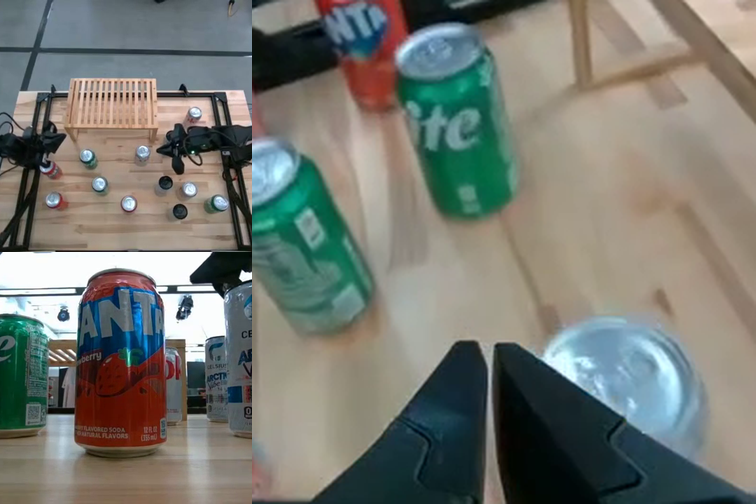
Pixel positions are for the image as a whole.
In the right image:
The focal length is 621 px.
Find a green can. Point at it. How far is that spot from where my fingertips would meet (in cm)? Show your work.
Where the fingertips would meet: at (499, 374), depth ≈ 10.9 cm
Green can: at (467, 118), depth ≈ 37.0 cm
Forward = object depth - fingertip depth = 37.0 - 10.9 = 26.1 cm
Right of the fingertips ≈ 0.6 cm
Down from the fingertips ≈ -10.8 cm
Straight-line distance = √(forward² + right² + down²) = √(26.1² + 0.6² + (-10.8)²) = 28.3 cm
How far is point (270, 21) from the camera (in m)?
0.720
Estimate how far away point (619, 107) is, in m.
0.483
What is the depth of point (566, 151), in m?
0.467
